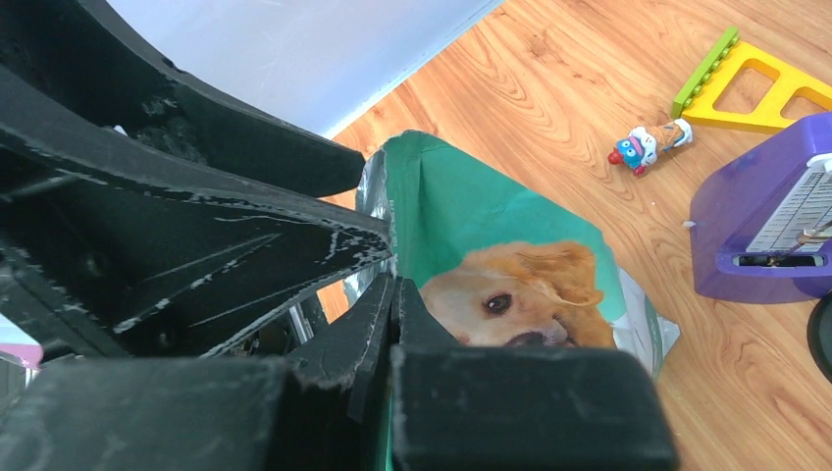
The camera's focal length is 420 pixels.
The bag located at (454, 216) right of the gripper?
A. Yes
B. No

A

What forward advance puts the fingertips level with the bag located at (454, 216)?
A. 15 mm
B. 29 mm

B

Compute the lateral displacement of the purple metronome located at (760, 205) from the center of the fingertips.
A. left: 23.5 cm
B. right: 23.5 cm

B

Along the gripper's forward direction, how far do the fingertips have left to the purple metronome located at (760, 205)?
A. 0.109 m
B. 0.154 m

A

